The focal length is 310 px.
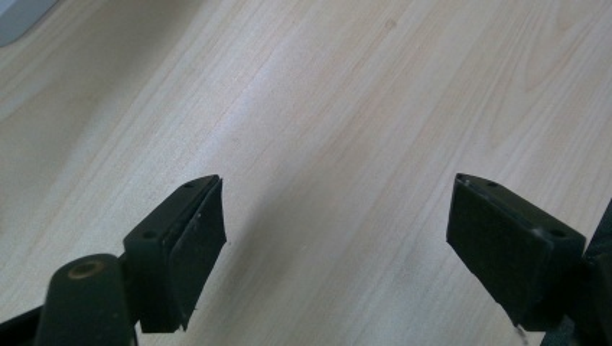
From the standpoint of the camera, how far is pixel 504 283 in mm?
75

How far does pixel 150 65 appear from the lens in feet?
0.475

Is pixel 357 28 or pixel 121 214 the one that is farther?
pixel 357 28

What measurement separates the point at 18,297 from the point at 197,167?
8.9 cm

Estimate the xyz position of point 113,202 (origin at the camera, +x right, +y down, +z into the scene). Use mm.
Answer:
(-85, 13, 137)

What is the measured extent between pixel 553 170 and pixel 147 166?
0.670 ft

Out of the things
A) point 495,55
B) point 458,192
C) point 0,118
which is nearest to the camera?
point 458,192

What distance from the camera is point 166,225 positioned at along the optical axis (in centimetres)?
6.7

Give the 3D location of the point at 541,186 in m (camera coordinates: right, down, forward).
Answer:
(0.124, 0.007, 0.163)

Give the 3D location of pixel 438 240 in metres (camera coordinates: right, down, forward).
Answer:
(0.065, 0.033, 0.153)

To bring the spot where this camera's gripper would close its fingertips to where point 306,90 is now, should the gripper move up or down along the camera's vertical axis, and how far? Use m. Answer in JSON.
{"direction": "up", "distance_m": 0.048}

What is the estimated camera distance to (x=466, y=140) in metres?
0.161

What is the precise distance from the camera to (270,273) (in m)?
0.142

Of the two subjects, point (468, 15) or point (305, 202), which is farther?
point (468, 15)

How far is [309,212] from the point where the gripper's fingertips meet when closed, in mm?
36

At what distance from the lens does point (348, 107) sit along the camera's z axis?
155 mm

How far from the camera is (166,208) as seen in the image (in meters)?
0.074

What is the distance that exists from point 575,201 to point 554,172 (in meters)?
0.019

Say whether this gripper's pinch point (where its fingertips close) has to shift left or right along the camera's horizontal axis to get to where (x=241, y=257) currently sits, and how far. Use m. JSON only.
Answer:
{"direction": "left", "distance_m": 0.039}

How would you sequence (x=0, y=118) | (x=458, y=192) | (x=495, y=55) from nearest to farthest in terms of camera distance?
(x=458, y=192) < (x=0, y=118) < (x=495, y=55)

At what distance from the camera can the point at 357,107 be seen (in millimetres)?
155

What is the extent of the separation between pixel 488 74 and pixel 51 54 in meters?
0.214

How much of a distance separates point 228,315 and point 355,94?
119 millimetres

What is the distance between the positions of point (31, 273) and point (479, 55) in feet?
0.774

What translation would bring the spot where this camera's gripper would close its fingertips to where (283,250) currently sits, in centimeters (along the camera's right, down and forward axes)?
(-2.0, 2.8, 3.0)

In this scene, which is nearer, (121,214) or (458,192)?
(458,192)

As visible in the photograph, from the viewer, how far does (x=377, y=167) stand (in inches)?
6.04
